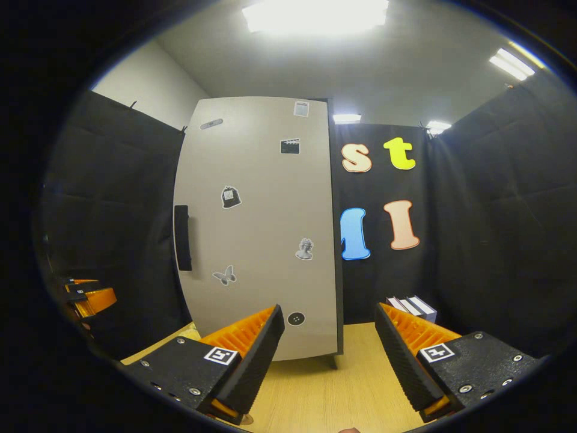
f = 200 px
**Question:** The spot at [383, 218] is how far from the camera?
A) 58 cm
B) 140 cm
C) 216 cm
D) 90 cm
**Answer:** D

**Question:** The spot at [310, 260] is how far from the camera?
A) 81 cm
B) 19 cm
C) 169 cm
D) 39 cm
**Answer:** D

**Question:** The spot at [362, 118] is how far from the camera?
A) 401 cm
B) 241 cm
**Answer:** B

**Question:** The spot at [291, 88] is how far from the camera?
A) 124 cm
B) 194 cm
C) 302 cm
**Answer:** B

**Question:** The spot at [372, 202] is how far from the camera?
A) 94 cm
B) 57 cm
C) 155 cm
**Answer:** A

